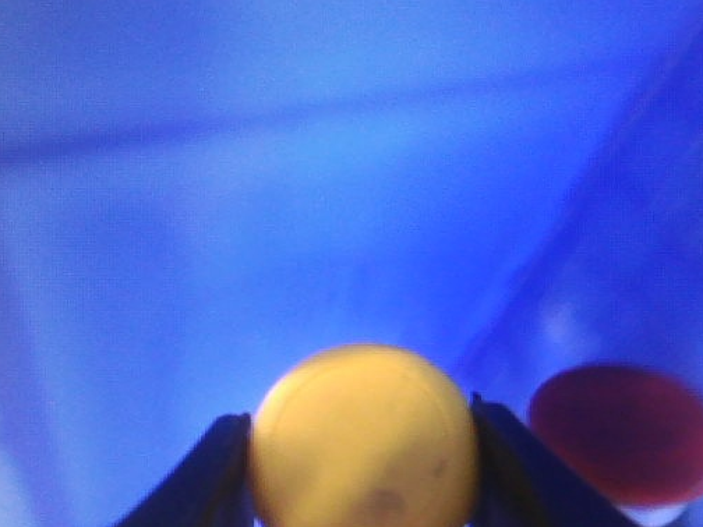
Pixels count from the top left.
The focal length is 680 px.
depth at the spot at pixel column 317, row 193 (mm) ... 114
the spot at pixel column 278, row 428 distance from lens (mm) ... 101
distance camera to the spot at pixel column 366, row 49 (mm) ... 95
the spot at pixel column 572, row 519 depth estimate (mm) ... 79
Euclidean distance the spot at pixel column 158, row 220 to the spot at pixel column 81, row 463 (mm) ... 74
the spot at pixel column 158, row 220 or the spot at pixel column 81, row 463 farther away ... spot at pixel column 81, row 463
